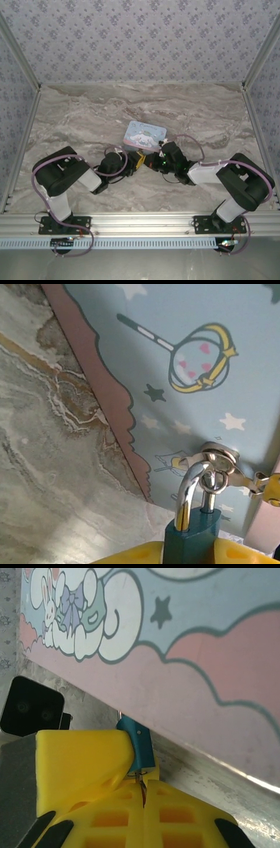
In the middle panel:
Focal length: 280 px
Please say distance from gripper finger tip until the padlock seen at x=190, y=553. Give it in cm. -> It's 1.6 centimetres.
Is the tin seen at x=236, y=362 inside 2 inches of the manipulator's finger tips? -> nope
